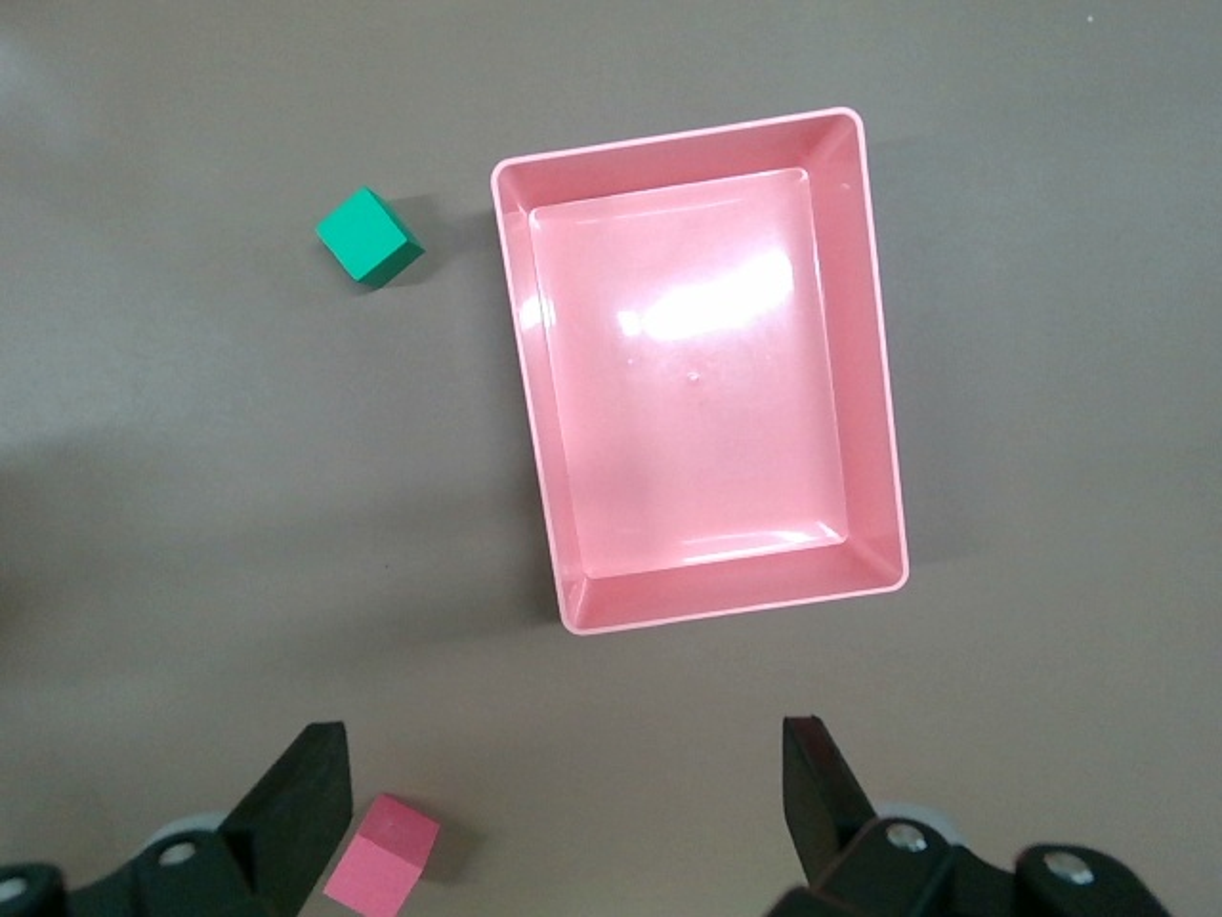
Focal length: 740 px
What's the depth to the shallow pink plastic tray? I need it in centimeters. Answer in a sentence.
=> By my estimate, the shallow pink plastic tray is 57.3 centimetres from the camera.
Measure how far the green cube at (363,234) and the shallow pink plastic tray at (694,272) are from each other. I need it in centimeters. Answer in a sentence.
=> The actual distance between the green cube at (363,234) and the shallow pink plastic tray at (694,272) is close to 24.6 centimetres.
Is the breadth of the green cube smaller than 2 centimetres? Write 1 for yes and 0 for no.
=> 0
